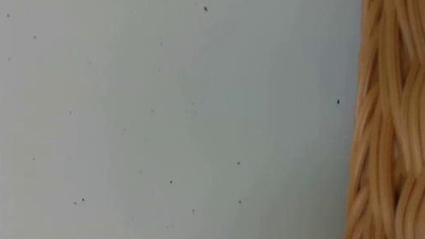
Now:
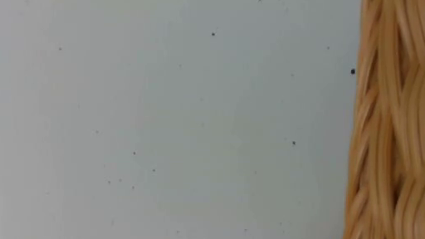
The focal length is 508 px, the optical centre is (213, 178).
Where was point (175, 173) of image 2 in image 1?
[61, 42]
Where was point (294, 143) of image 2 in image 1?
[204, 8]
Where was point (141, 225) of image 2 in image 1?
[23, 105]
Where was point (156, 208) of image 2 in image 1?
[40, 85]
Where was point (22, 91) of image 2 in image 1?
out of view
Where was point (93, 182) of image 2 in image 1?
out of view
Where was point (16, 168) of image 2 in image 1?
out of view
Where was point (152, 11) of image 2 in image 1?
out of view
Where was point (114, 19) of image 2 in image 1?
out of view
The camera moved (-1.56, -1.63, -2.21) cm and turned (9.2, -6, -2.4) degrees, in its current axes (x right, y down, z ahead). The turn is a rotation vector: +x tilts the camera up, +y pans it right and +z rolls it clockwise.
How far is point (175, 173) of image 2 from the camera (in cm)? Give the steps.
Same point in image 1: (61, 42)
Lens distortion: small
With the camera's turn undone = (61, 42) rotated by (-9.2, 6, 2.4) degrees = (125, 124)
Parallax in x = 125 − 175 = -50 px
Pixels from centre = 125 − 213 = -88 px
Depth = (focal length × move right − pixels from centre × move ahead) / parallax = (508 × (-1.56) − (-88) × (-2.21)) / (-50) = (-792.48 − 194.48) / (-50) = -986.96 / (-50) = 19.7 cm
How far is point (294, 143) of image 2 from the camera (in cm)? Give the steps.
Same point in image 1: (204, 8)
Lens distortion: small
With the camera's turn undone = (204, 8) rotated by (-9.2, 6, 2.4) degrees = (262, 95)
Parallax in y = 95 − 143 = -48 px
Pixels from centre = 95 − 178 = -83 px
Depth = (focal length × move down − pixels from centre × move ahead) / parallax = (508 × (-1.63) − (-83) × (-2.21)) / (-48) = (-828.04 − 183.43) / (-48) = -1011.47 / (-48) = 21.1 cm
